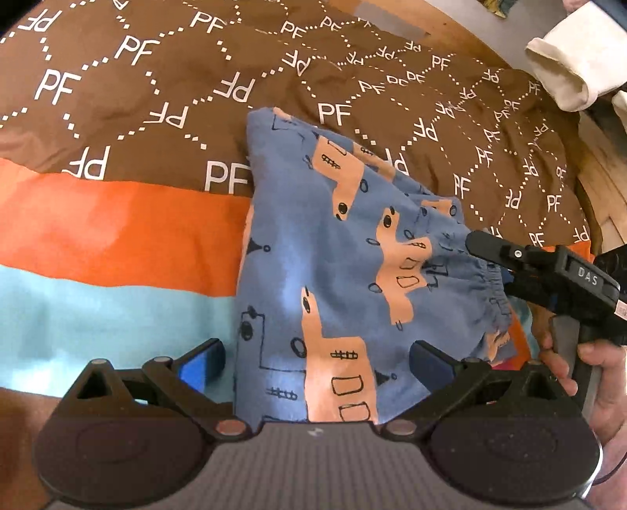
> How far is the pants seen at <345, 251> from where the picture was taken? Measure in inches. Number only.
6.5
> depth of point <217, 50> relative to point <156, 68>, how much more
Measure in inches. Number only.
1.0
> Depth-wise, which is further back, point <398, 152> or the duvet seen at <129, 102>?
point <398, 152>
> Is point <196, 224> farther from the camera than point <226, 389>, or is it the other way around?
point <196, 224>
> Please compare point <437, 451> and point <260, 386> and say which is nearer to the camera.
point <437, 451>
